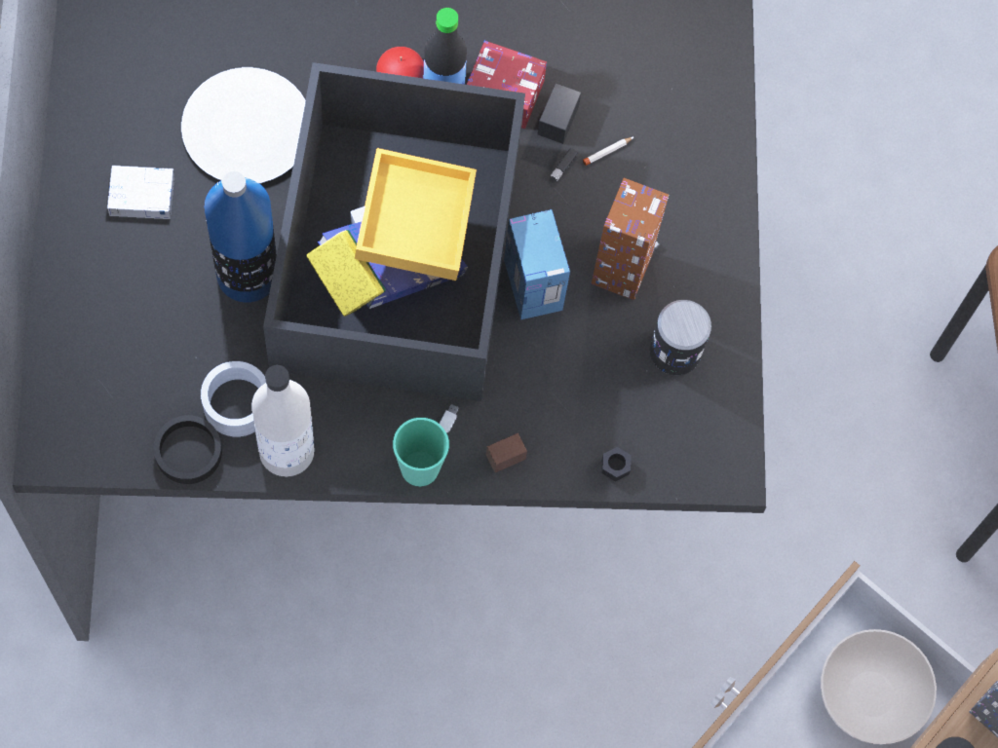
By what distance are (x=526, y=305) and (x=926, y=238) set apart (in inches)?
52.15

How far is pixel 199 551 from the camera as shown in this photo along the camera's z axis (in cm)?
400.4

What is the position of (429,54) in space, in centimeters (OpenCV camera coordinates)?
(-9.8, -45.2, 322.6)

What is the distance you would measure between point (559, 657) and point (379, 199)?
3.710 feet

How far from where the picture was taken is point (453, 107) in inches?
127.25

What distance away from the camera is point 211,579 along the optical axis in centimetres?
398.8

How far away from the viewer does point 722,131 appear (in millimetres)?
3369

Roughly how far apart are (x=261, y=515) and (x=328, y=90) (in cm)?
104.5

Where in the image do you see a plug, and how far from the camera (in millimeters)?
[564, 164], 3327 millimeters

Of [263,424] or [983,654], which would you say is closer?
[263,424]

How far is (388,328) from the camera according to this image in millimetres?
3235

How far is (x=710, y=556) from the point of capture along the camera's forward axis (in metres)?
4.044

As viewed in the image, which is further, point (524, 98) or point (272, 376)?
point (524, 98)

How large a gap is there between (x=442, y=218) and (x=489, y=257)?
15.0 cm

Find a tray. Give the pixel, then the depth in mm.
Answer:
(415, 214), 3148 mm

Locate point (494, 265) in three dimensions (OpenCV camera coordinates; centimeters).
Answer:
(-0.6, -14.7, 309.5)

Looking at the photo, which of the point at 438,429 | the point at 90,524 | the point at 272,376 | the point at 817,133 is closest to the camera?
the point at 272,376

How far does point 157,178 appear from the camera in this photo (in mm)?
3270

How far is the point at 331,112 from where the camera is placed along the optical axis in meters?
3.299
